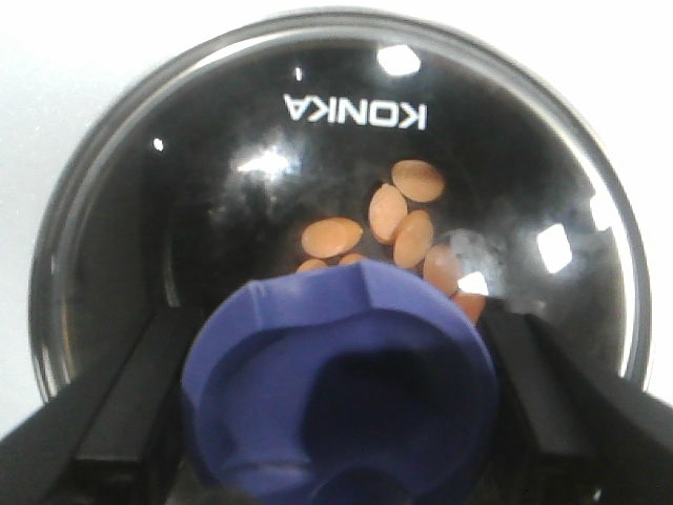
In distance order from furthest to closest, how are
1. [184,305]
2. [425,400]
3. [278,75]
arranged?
[184,305] → [278,75] → [425,400]

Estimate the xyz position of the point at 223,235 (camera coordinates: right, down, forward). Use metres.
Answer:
(-0.050, 0.003, 0.226)

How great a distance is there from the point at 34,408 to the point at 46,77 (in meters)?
0.15

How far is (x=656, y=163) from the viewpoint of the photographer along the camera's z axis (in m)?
0.24

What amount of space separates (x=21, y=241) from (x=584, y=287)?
24.2cm

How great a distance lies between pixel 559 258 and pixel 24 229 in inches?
9.20

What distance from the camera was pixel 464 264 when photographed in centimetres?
22.6

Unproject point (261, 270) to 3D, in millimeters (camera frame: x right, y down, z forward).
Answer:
(-35, 19, 238)

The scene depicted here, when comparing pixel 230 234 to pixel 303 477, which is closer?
pixel 303 477

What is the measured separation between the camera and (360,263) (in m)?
0.09

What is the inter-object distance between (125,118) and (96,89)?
100 millimetres

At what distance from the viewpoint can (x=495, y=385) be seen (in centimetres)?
8.9

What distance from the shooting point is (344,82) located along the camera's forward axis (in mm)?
185

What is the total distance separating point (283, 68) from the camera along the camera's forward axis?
0.17 metres

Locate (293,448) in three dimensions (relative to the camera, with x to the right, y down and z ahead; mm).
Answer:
(-7, 38, 89)

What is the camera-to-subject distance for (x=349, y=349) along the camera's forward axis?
0.291 ft

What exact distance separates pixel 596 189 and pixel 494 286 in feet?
0.21

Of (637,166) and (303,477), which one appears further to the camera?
(637,166)

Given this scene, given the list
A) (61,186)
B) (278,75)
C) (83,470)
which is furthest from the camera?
(278,75)

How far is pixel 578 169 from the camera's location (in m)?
0.22

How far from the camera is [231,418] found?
88 mm

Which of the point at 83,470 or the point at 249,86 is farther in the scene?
the point at 249,86

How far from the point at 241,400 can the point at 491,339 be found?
1.90 inches
